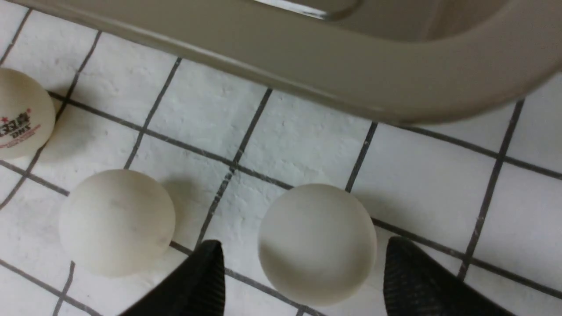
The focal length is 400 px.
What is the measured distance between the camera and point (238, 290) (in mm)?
154

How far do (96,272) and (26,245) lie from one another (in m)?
0.065

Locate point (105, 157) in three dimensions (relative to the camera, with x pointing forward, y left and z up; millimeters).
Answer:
(185, 85, 3)

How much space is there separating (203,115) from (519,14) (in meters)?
0.137

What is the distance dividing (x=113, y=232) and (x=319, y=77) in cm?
10.0

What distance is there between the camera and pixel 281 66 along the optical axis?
0.241ft

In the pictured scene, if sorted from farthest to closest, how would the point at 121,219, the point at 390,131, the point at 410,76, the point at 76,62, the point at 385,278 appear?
the point at 76,62, the point at 390,131, the point at 121,219, the point at 385,278, the point at 410,76

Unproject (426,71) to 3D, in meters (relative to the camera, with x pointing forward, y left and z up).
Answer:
(0.067, -0.023, 0.016)

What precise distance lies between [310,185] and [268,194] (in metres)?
0.027

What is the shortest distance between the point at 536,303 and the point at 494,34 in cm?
10.4

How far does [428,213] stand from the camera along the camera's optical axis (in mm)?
146

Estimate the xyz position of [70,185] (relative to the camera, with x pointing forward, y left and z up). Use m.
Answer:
(0.186, 0.102, -0.010)

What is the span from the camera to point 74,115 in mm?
194

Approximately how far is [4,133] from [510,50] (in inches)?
7.14

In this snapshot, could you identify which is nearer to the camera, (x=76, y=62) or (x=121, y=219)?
(x=121, y=219)

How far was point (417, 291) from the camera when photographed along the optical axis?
8.8 centimetres

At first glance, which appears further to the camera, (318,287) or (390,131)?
(390,131)

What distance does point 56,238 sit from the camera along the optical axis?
180 mm

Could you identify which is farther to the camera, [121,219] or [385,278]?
[121,219]

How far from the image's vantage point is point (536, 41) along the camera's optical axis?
64 mm

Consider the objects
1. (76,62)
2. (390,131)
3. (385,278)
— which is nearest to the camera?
(385,278)

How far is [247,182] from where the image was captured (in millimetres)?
166

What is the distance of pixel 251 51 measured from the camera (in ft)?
0.247
